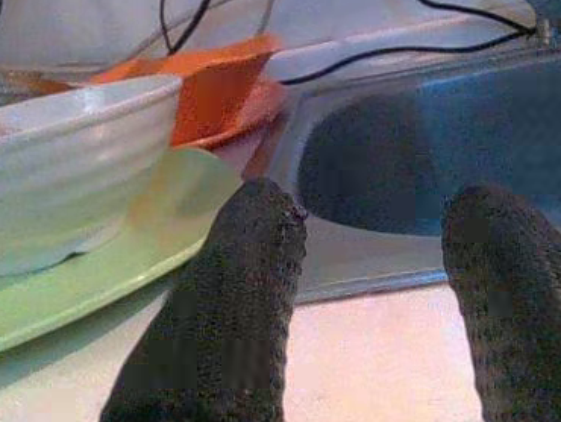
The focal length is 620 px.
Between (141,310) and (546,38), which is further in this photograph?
(546,38)

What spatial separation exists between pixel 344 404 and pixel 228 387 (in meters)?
0.11

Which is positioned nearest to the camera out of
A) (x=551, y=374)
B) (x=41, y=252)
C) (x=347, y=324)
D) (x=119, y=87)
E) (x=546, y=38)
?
(x=551, y=374)

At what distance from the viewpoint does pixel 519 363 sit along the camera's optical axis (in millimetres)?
68

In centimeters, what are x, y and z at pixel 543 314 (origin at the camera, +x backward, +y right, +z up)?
(-6.7, 2.9, -1.2)

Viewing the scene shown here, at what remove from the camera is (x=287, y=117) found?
524 millimetres

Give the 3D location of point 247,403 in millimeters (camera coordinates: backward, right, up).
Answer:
(-62, -3, -19)

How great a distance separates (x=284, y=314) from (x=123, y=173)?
216 millimetres

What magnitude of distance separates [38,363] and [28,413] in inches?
1.06

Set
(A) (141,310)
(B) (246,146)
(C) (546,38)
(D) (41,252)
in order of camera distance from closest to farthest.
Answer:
1. (A) (141,310)
2. (D) (41,252)
3. (B) (246,146)
4. (C) (546,38)

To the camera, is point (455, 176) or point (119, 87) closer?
point (119, 87)

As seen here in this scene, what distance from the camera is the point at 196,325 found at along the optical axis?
0.223 ft

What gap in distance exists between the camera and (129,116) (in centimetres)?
26.2

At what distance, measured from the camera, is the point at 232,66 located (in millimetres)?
440

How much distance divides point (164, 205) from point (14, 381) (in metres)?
0.13

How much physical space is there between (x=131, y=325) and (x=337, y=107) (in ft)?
1.14

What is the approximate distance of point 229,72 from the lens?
1.451 ft

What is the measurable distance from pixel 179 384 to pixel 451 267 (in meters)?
0.05

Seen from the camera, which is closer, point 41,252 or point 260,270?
point 260,270

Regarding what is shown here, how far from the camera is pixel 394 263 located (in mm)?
229

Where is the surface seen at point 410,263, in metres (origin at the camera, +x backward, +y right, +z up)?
(-0.226, 0.048, -0.019)

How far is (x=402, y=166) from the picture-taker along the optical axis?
56.1 centimetres

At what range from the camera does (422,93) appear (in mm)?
554
